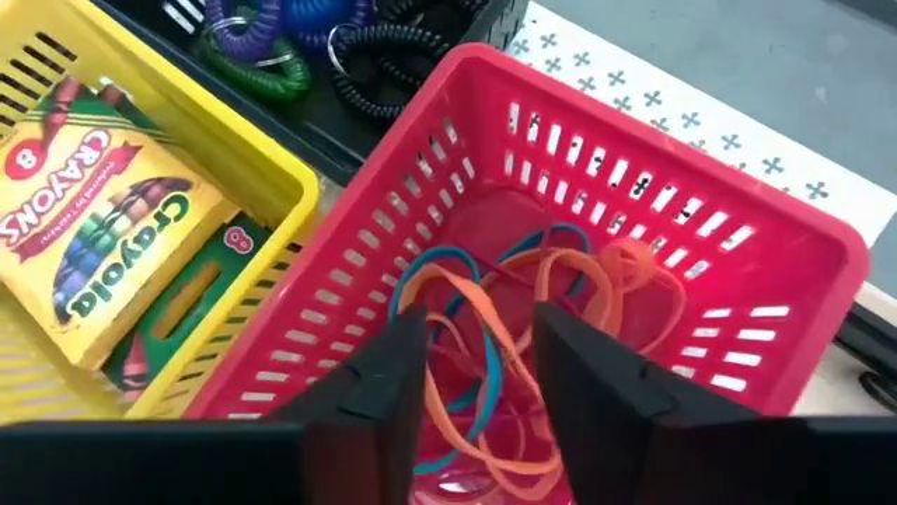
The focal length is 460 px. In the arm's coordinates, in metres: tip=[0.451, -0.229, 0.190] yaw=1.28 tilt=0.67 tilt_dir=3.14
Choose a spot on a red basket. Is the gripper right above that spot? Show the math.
Red basket: pixel (506, 156)
Where the gripper would land: (503, 338)
Gap right in the image ~ 0.003 m
Gap up in the image ~ 0.061 m
Image right, in the arm's axes = (cos(yaw), sin(yaw)) = (cos(1.28), sin(1.28)) = (0.287, 0.958)
Image up, in the arm's axes = (-sin(yaw), cos(yaw)) = (-0.958, 0.287)
Move = gap right * image right + gap up * image up = 0.003 * (0.287, 0.958) + 0.061 * (-0.958, 0.287) = (-0.058, 0.020) m
Target = tip + move = (0.451, -0.229) + (-0.058, 0.020) = (0.393, -0.209) m
Length of the move = sqrt((-0.058)**2 + 0.020**2) = 0.061 m
Lined up (within 0.02 m)? 0.061 >= 0.02, so no
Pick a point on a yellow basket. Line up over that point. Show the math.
Yellow basket: pixel (70, 41)
Where the gripper would land: (503, 338)
Gap right in the image ~ -0.164 m
Gap up in the image ~ 0.115 m
Image right, in the arm's axes = (cos(yaw), sin(yaw)) = (cos(1.28), sin(1.28)) = (0.287, 0.958)
Image up, in the arm's axes = (-sin(yaw), cos(yaw)) = (-0.958, 0.287)
Move = gap right * image right + gap up * image up = -0.164 * (0.287, 0.958) + 0.115 * (-0.958, 0.287) = (-0.157, -0.124) m
Target = tip + move = (0.451, -0.229) + (-0.157, -0.124) = (0.294, -0.353) m
Length of the move = sqrt((-0.157)**2 + (-0.124)**2) = 0.200 m
Lined up before the move (within 0.02 m)? 0.200 >= 0.02, so no
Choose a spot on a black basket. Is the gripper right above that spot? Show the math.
Black basket: pixel (328, 135)
Where the gripper would land: (503, 338)
Gap right in the image ~ -0.073 m
Gap up in the image ~ 0.086 m
Image right, in the arm's axes = (cos(yaw), sin(yaw)) = (cos(1.28), sin(1.28)) = (0.287, 0.958)
Image up, in the arm's axes = (-sin(yaw), cos(yaw)) = (-0.958, 0.287)
Move = gap right * image right + gap up * image up = -0.073 * (0.287, 0.958) + 0.086 * (-0.958, 0.287) = (-0.103, -0.045) m
Target = tip + move = (0.451, -0.229) + (-0.103, -0.045) = (0.348, -0.274) m
Length of the move = sqrt((-0.103)**2 + (-0.045)**2) = 0.112 m
Lined up (within 0.02 m)? 0.112 >= 0.02, so no
